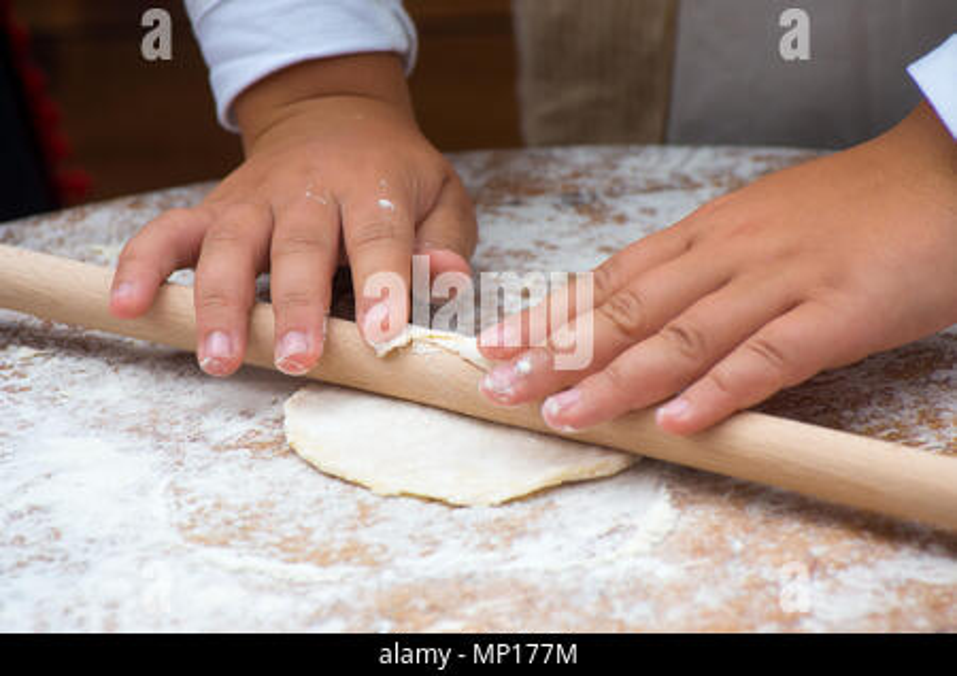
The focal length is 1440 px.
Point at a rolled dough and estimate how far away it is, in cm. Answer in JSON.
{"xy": [430, 449], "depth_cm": 38.5}
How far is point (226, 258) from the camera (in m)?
0.42
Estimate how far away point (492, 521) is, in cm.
36.0
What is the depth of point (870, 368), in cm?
40.7
